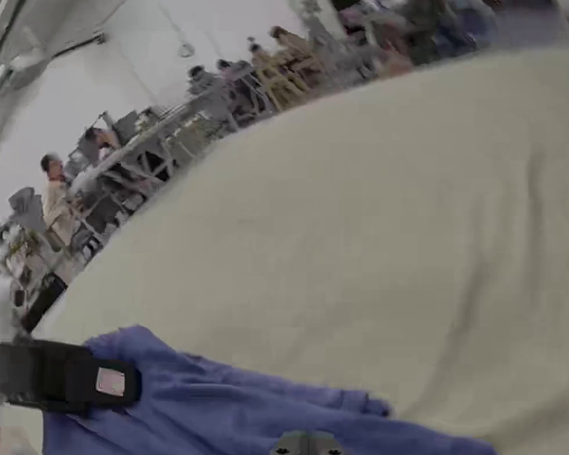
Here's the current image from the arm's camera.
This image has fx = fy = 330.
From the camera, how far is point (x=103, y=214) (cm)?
About 258.0 cm from the camera.
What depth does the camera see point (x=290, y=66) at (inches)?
It's roughly 198.0 in from the lens.
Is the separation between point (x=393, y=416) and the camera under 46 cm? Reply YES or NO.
YES
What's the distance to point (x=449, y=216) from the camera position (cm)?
Roughly 38.0 cm from the viewpoint.
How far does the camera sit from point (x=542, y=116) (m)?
The depth is 0.481 m.
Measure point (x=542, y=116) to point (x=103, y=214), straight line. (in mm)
Close to 2918 mm.
